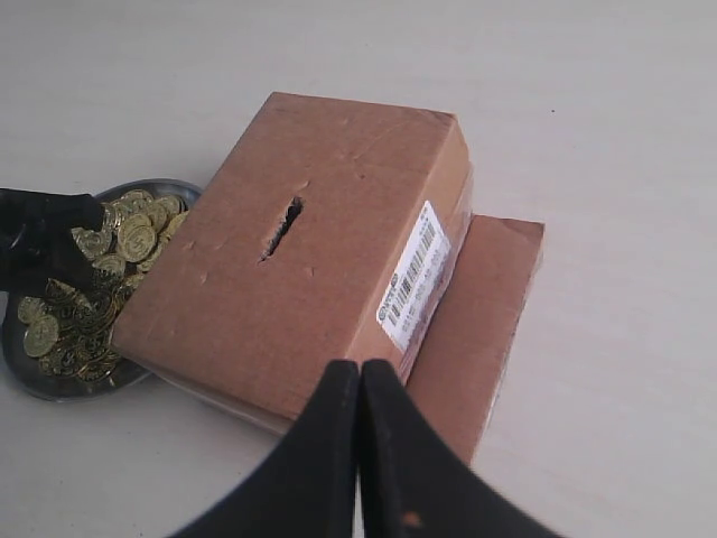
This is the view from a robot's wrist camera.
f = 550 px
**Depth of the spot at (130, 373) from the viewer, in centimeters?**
~40 cm.

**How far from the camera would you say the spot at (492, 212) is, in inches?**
~16 in.

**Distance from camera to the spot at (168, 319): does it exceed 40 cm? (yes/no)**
No.

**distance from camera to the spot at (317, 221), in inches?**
~12 in.

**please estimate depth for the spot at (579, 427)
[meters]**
~0.31 m.

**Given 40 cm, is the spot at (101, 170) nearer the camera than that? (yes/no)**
No.

